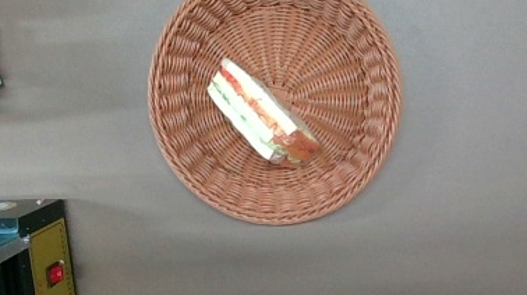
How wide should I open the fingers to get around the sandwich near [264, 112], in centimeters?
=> about 5.3 cm
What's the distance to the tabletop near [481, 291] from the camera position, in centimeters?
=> about 74.2 cm
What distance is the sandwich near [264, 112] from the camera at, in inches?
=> about 22.8 in
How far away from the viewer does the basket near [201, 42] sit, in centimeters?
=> about 64.2 cm
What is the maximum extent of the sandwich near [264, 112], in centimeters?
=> about 14.7 cm
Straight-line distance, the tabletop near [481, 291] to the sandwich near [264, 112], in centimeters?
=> about 38.9 cm
